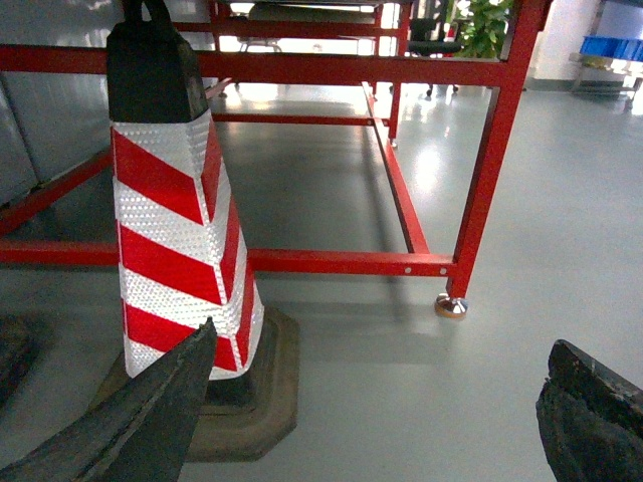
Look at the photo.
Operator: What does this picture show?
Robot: A red-and-white striped traffic cone with a black top stands on a smooth grey floor in front of a red metal frame, with two dark gripper fingers at the bottom of the view.
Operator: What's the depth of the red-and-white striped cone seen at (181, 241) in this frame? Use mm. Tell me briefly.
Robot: Around 557 mm.
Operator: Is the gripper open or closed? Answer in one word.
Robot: Open
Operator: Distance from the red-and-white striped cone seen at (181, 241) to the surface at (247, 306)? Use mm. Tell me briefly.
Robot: 191 mm or so.
